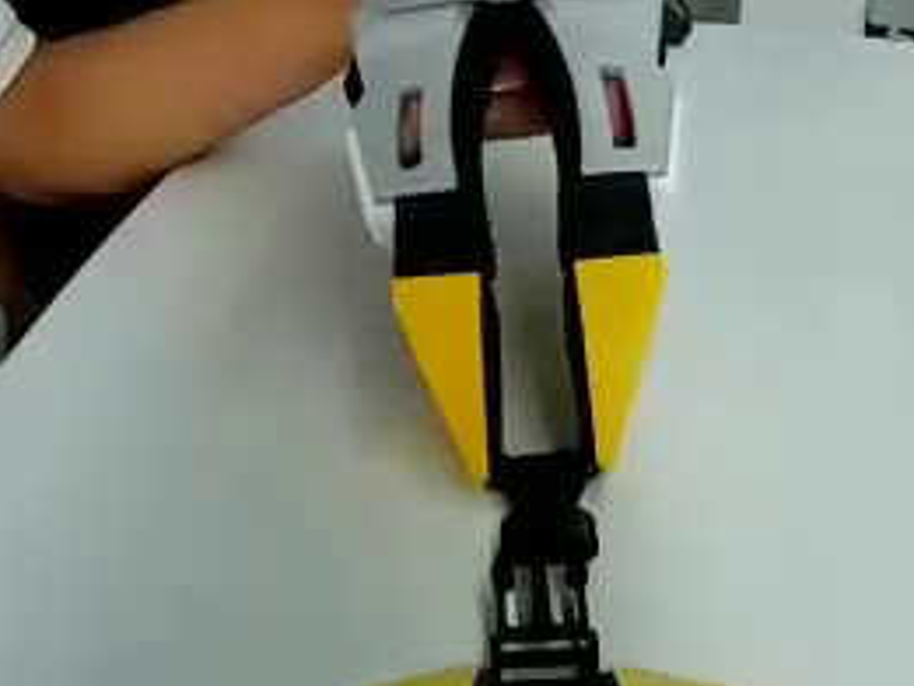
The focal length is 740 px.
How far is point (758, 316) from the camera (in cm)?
22.7
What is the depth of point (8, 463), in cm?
17.2
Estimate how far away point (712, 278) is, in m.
0.245
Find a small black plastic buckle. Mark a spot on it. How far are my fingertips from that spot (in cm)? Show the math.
Where the fingertips would meet: at (616, 658), depth ~ 12.8 cm
Small black plastic buckle: at (544, 659), depth ~ 13.2 cm
Ahead = object depth - fingertip depth = 13.2 - 12.8 = 0.4 cm
Right of the fingertips ~ -1.3 cm
Down from the fingertips ~ 0.2 cm
Distance = sqrt(ahead**2 + right**2 + down**2) = sqrt(0.4**2 + (-1.3)**2 + 0.2**2) = 1.4 cm
